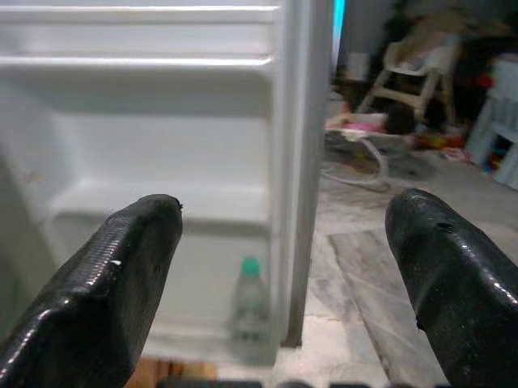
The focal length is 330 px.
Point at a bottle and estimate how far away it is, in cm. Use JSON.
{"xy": [251, 319], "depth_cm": 54.3}
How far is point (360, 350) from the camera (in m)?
0.959
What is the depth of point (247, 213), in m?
0.448
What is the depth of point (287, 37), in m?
0.334
